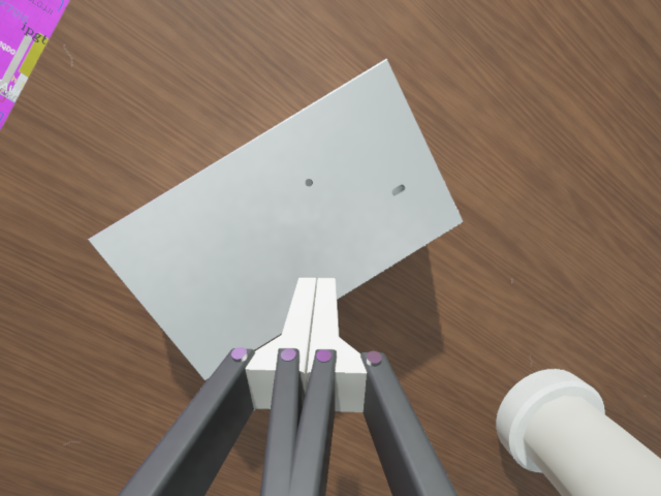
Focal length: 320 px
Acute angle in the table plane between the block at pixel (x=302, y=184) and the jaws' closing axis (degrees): 31
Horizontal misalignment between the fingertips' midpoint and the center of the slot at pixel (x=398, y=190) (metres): 0.06
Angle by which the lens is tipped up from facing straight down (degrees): 15
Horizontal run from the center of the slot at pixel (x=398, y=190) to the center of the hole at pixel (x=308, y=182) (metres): 0.05
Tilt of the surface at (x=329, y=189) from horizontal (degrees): 0
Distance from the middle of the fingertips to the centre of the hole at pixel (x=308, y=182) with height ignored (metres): 0.05
